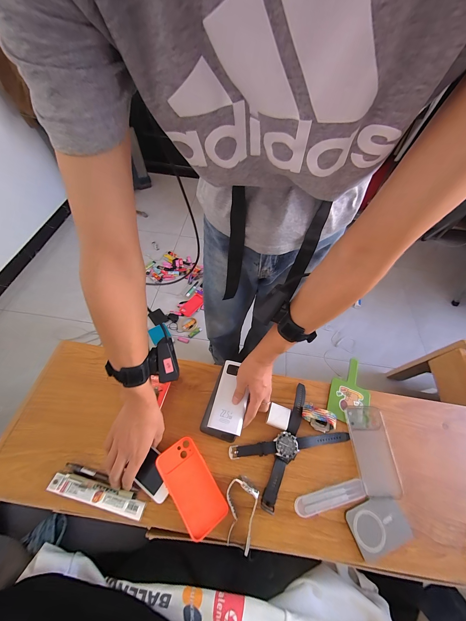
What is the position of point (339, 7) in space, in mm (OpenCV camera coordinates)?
(61, -175, 133)

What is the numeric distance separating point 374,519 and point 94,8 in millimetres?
711

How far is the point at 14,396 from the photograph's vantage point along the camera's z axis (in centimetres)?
116.2

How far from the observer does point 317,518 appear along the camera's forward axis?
0.413 meters

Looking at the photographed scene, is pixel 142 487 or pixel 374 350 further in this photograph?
pixel 374 350

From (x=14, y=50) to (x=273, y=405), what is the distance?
1.815ft

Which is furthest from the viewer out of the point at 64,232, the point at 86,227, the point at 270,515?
the point at 64,232

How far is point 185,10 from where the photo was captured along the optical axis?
152mm

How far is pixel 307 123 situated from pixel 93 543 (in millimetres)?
836

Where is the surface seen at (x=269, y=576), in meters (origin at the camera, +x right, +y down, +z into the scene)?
(0.069, 0.496, 0.430)

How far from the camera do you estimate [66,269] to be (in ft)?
5.472

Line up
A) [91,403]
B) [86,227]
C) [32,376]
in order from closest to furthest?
[86,227]
[91,403]
[32,376]

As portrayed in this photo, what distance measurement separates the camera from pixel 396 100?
178 mm

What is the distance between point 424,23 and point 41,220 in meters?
2.078

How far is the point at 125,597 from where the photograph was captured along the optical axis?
0.406 meters

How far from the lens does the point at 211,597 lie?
15.37 inches

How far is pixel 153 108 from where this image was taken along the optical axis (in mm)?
205

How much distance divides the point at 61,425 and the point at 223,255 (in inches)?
19.75

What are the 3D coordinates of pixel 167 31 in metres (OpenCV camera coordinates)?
(-0.045, -0.190, 0.157)

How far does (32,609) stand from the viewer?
38.8 cm

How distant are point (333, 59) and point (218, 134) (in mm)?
105

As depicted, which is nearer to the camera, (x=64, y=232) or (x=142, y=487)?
(x=142, y=487)

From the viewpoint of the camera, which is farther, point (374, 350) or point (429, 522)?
point (374, 350)
